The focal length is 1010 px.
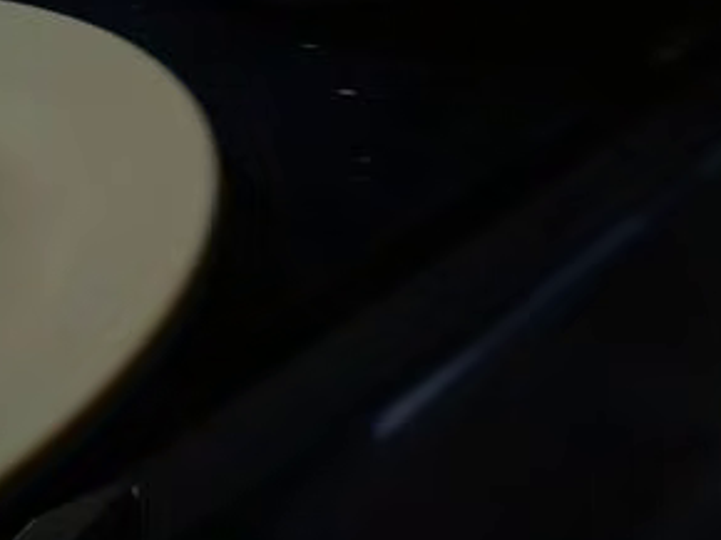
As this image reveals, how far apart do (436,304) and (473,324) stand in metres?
0.016

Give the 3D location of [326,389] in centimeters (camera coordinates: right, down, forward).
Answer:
(-0.7, 2.4, 20.9)

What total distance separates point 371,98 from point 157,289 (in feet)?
0.371

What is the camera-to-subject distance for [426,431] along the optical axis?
0.233 metres

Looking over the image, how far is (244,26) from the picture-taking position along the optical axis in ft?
0.993

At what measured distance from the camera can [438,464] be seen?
241 millimetres

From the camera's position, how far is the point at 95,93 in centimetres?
23.8

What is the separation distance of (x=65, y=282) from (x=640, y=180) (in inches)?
6.69

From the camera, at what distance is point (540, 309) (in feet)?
0.868

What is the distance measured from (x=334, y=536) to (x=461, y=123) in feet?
0.375

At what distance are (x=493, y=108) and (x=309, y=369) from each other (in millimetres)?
104

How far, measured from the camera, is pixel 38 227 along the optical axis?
214mm

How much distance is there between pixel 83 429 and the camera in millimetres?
149

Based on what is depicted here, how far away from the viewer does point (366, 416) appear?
0.218 metres

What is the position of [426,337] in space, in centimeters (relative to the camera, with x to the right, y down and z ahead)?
(1.5, 1.5, 23.2)

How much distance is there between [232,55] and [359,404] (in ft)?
0.385

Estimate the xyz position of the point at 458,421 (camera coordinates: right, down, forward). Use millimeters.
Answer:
(23, 36, 243)

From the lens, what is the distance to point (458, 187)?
24.3 cm
